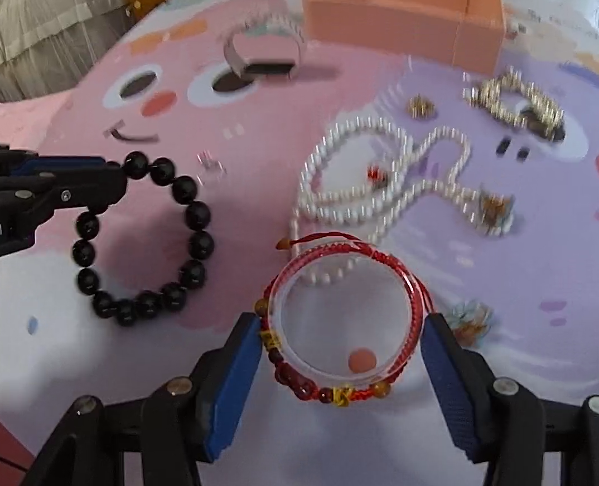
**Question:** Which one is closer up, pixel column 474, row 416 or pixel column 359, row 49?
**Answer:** pixel column 474, row 416

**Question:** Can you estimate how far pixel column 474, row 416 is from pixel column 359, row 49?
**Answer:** 28.6 cm

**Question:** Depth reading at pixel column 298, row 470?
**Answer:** 12.4 cm

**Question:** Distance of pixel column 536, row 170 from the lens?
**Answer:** 17.7 cm

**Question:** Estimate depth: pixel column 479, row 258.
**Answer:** 15.7 cm

